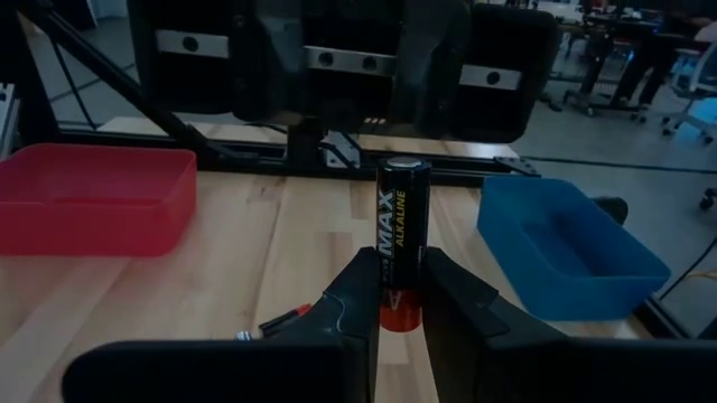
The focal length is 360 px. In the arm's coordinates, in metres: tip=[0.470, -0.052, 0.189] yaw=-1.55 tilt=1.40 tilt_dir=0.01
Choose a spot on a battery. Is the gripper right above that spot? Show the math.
Battery: at (404, 171)
Spot straight below the gripper: (397, 264)
Gap right in the picture ≈ -0.003 m
Gap up in the picture ≈ -0.007 m (measured parallel to the ground, though from here the point appears above the landing spot)
Picture right, in the arm's axes = (cos(yaw), sin(yaw)) = (cos(-1.55), sin(-1.55)) = (0.021, -1.000)
Picture up, in the arm's axes = (-sin(yaw), cos(yaw)) = (1.000, 0.021)
Move = gap right × picture right + gap up × picture up = -0.003 × (0.021, -1.000) + (-0.007) × (1.000, 0.021) = (-0.007, 0.003) m
Target = tip + move = (0.470, -0.052) + (-0.007, 0.003) = (0.463, -0.049) m
Distance to move = √((-0.007)² + 0.003²) = 0.008 m
Lined up (within 0.02 m)? 0.008 < 0.02, so yes
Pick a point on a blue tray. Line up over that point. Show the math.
Blue tray: at (574, 264)
Spot straight below the gripper: (397, 264)
Gap right in the picture ≈ 0.261 m
Gap up in the picture ≈ 0.252 m
Picture right, in the arm's axes = (cos(yaw), sin(yaw)) = (cos(-1.55), sin(-1.55)) = (0.021, -1.000)
Picture up, in the arm's axes = (-sin(yaw), cos(yaw)) = (1.000, 0.021)
Move = gap right × picture right + gap up × picture up = 0.261 × (0.021, -1.000) + 0.252 × (1.000, 0.021) = (0.257, -0.256) m
Target = tip + move = (0.470, -0.052) + (0.257, -0.256) = (0.727, -0.308) m
Distance to move = √(0.257² + (-0.256)²) = 0.363 m
Lined up to begin with (within 0.02 m)? 0.363 ≥ 0.02, so no
